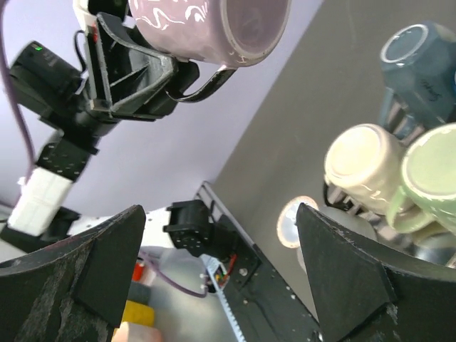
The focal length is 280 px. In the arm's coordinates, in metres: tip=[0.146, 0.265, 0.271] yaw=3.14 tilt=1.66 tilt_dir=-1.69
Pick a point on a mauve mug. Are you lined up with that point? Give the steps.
Mauve mug: pixel (230, 33)
Going straight down, the gripper lands at: (442, 323)
Gap right in the picture ≈ 0.056 m (measured in the arm's xy plane; from this camera angle, the point appears left of the landing spot)
Gap up in the picture ≈ 0.080 m
Picture right, in the arm's axes = (cos(yaw), sin(yaw)) = (cos(3.14), sin(3.14)) = (-1.000, 0.002)
Picture up, in the arm's axes = (-sin(yaw), cos(yaw)) = (-0.002, -1.000)
Move = gap right · picture right + gap up · picture up = 0.056 · (-1.000, 0.002) + 0.080 · (-0.002, -1.000) = (-0.056, -0.080) m
Target = tip + move = (0.146, 0.265) + (-0.056, -0.080) = (0.090, 0.185) m
Length of the move = √((-0.056)² + (-0.080)²) = 0.098 m
Lined up (within 0.02 m)? 0.098 ≥ 0.02, so no
